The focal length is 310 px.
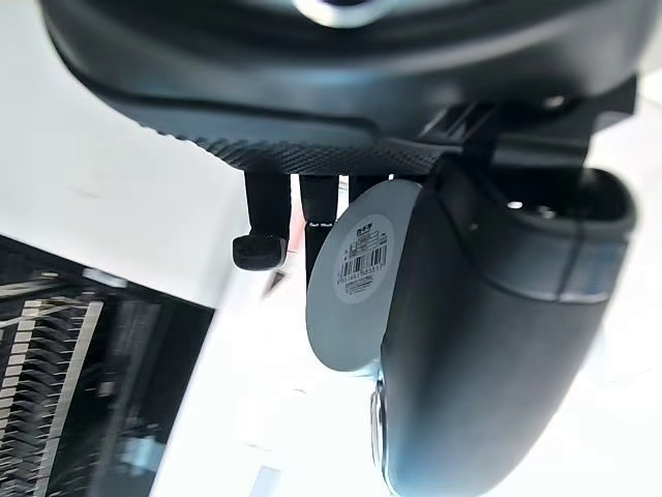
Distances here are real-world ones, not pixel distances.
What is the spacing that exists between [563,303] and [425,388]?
2.6 centimetres

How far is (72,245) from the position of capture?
0.496 meters

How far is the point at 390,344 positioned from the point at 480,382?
2.2cm

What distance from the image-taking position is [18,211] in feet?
1.603

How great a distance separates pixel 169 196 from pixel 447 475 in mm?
542

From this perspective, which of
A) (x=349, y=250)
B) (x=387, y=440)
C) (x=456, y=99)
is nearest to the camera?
(x=456, y=99)

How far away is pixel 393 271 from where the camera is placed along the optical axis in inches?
3.26

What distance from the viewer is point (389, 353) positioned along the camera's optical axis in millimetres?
69

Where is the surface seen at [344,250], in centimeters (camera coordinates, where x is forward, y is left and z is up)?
(10.5, 0.0, 0.5)

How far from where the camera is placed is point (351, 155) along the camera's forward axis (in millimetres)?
84

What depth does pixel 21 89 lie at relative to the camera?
0.466 m

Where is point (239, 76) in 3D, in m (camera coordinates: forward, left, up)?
(0.043, 0.015, 0.026)

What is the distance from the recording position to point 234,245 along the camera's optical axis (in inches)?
5.16

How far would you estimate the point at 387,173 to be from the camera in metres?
0.103

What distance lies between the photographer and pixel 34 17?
45.3 cm

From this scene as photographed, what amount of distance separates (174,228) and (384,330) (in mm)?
509

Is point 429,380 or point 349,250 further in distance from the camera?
point 349,250

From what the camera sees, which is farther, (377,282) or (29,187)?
(29,187)

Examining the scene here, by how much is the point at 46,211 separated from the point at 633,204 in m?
0.688

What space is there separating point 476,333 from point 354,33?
0.044m

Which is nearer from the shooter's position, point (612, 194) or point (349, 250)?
point (612, 194)

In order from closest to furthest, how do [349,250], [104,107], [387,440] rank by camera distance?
[387,440] → [349,250] → [104,107]

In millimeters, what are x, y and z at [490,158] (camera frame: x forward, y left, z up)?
(48, -23, 16)
